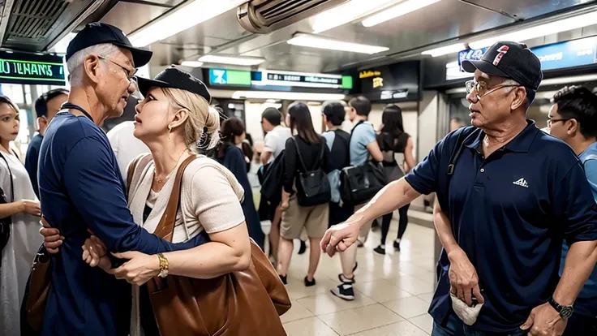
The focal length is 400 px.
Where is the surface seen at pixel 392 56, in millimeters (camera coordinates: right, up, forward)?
(1380, 1643, 5852)

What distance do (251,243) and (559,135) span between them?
5.91 ft

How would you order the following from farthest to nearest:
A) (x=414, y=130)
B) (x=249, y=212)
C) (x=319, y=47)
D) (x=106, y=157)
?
(x=414, y=130)
(x=319, y=47)
(x=249, y=212)
(x=106, y=157)

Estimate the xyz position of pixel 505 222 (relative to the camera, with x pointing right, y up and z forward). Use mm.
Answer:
(725, -192, 1391)

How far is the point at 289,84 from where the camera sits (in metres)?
6.57

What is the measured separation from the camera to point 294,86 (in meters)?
6.74

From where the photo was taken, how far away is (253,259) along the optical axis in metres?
1.43

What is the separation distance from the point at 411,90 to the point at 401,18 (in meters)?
2.74

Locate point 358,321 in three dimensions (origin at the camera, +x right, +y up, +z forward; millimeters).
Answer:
(482, -1225, 3166)

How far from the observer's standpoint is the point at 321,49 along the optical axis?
5156mm

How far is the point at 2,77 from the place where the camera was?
4.30 metres

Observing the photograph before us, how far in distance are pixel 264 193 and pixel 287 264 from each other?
72 centimetres

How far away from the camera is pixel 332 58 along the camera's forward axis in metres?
5.98

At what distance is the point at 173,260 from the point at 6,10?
267 cm

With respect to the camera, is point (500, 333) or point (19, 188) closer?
point (500, 333)

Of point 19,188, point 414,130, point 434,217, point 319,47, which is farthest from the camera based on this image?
point 414,130

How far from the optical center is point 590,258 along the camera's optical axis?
4.35 feet

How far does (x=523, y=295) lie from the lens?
139 centimetres

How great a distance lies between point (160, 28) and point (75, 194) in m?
2.90

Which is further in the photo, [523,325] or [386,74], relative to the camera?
[386,74]

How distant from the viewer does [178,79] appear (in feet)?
4.55

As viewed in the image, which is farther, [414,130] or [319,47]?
[414,130]

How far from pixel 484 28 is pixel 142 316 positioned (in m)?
4.14
